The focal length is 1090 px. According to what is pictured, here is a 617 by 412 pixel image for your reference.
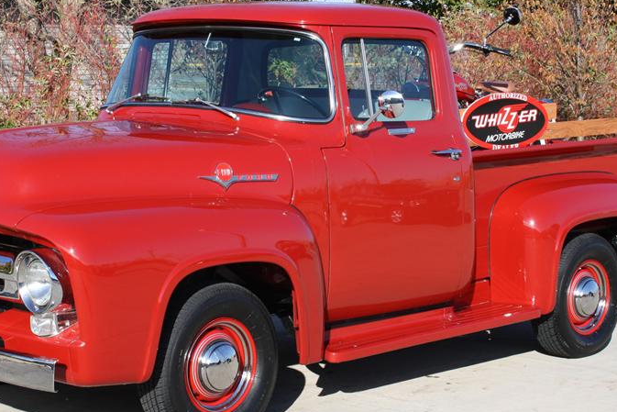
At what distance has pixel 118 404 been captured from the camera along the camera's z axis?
5809 mm

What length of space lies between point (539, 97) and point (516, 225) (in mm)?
9489

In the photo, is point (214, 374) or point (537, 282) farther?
point (537, 282)

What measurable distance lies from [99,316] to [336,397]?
78.3 inches

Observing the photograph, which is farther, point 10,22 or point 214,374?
point 10,22

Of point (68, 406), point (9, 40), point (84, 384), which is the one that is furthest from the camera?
point (9, 40)

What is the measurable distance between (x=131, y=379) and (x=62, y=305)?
1.43ft

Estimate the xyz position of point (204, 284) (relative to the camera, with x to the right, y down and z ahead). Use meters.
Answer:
(-0.48, 0.37, 5.06)

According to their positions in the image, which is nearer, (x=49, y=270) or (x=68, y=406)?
(x=49, y=270)

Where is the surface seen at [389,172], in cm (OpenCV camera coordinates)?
(43, -18, 590)

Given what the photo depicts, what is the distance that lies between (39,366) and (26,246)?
559 mm

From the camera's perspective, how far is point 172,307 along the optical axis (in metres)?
4.92

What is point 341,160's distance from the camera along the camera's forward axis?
569cm

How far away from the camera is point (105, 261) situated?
14.7 ft

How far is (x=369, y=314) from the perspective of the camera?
19.6 feet

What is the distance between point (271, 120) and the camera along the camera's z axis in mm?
5657

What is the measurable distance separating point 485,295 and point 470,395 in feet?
2.54

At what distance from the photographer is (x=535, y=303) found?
6601 mm

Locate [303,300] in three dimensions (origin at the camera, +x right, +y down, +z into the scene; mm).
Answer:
(-22, 459, 5298)

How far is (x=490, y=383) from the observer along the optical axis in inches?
255

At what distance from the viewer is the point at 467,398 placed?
6.11m

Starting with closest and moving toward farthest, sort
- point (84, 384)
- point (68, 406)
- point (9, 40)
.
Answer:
point (84, 384)
point (68, 406)
point (9, 40)

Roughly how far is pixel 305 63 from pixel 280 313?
4.38 feet
